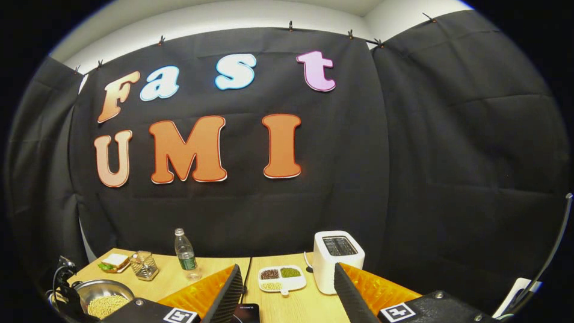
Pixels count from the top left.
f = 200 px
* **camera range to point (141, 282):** 16.4in
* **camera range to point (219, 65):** 31.9in
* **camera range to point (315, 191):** 33.0in
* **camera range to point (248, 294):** 17.3in
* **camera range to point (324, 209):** 33.1in
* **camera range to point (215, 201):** 30.2in
